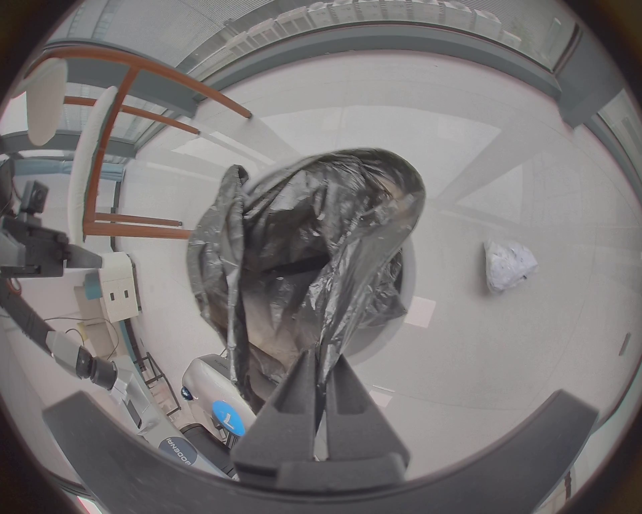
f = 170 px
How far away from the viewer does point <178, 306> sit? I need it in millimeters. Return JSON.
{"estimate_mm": 753}

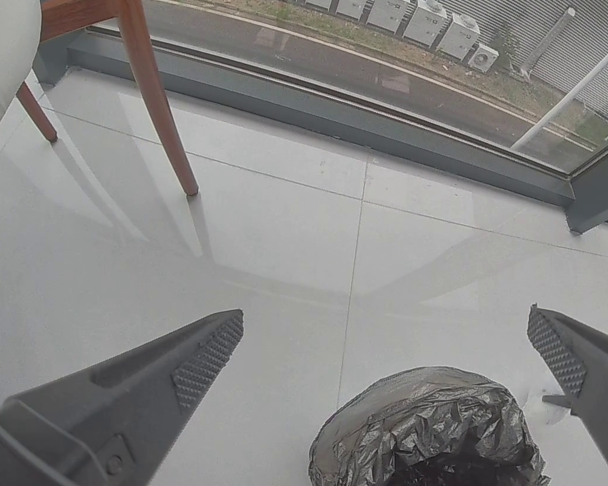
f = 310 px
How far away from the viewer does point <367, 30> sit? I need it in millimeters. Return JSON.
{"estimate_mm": 474}

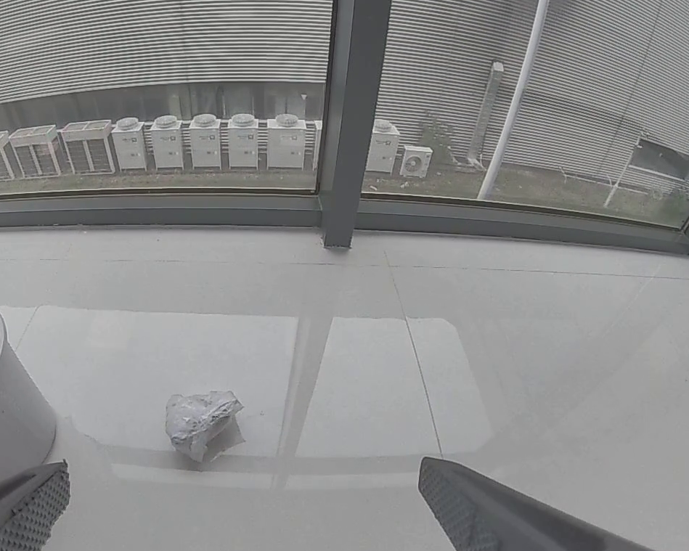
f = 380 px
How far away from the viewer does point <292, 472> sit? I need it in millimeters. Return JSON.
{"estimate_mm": 525}

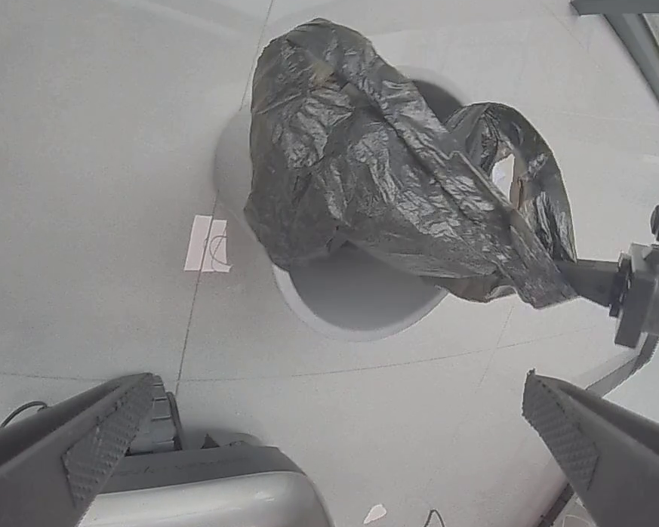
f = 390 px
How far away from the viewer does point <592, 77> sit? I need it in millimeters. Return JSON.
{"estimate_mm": 820}

